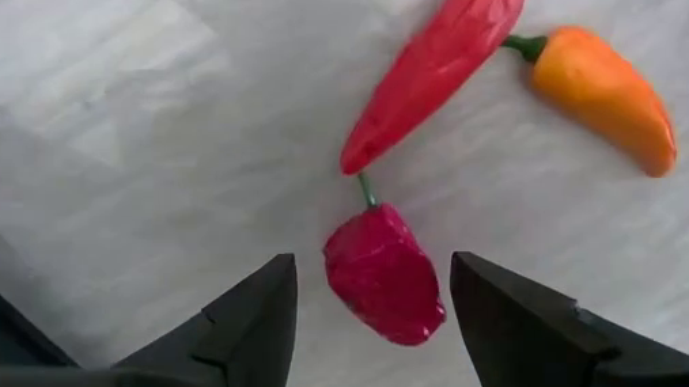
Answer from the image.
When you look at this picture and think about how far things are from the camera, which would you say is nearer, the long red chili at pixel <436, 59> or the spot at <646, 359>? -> spot at <646, 359>
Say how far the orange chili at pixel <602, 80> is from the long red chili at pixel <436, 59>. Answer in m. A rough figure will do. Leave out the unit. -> 0.04
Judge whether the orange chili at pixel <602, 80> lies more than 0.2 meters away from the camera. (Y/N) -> N
